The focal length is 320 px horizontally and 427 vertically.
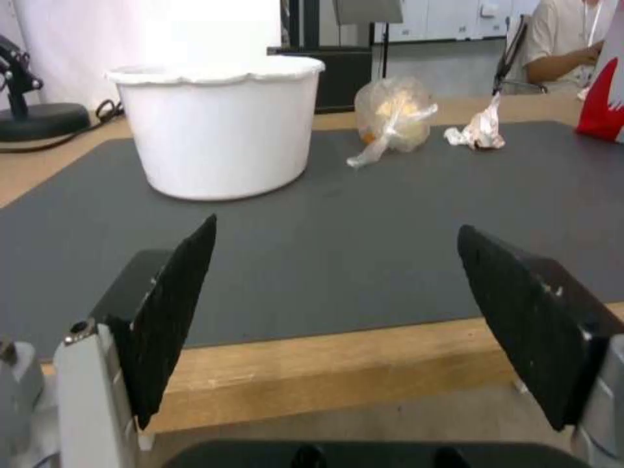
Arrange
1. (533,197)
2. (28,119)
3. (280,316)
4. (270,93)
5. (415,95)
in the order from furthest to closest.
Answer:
(28,119) > (415,95) > (533,197) > (270,93) > (280,316)

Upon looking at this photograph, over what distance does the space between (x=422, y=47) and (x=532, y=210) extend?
117.38 inches

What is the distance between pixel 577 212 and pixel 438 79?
120.70 inches

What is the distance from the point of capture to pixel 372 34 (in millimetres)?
2527

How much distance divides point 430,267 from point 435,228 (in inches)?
1.98

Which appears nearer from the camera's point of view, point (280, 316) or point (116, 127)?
point (280, 316)

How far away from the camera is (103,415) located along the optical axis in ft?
0.20

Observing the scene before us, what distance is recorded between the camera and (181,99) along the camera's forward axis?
0.26m

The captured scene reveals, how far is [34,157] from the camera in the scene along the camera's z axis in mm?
430

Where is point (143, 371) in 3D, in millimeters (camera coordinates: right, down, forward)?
(-43, 26, 81)

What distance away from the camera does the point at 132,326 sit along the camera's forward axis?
0.08 meters

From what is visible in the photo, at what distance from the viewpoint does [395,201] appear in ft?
1.01

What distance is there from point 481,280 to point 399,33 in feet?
9.64

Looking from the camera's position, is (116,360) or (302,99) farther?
(302,99)

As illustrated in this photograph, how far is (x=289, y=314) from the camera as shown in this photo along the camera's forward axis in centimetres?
19.6

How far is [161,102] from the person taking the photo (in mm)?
264

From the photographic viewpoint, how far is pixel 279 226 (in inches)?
10.75

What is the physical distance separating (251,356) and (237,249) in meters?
0.09

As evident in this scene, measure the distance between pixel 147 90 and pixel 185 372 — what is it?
187mm

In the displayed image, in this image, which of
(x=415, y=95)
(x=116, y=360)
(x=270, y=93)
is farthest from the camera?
(x=415, y=95)

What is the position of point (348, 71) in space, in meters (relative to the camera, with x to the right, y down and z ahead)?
(0.073, -0.242, 0.620)

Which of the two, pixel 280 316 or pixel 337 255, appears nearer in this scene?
pixel 280 316

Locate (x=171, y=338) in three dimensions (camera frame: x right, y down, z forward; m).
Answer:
(-0.042, 0.023, 0.094)
